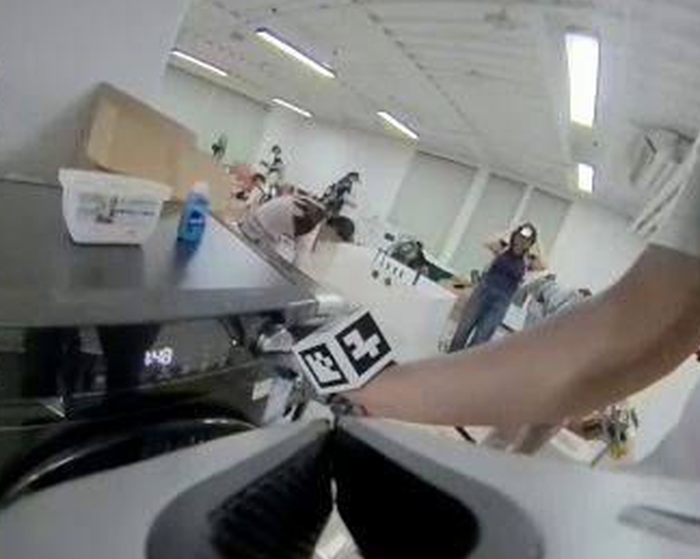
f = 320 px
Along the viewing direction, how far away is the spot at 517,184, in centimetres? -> 464.9 centimetres
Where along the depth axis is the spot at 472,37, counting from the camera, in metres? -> 2.272 metres
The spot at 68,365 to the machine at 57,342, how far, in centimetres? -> 3.2 centimetres
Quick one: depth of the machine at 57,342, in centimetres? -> 24.8 centimetres
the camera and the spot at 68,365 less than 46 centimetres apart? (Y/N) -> Y
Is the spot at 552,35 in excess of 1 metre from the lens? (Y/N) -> Y
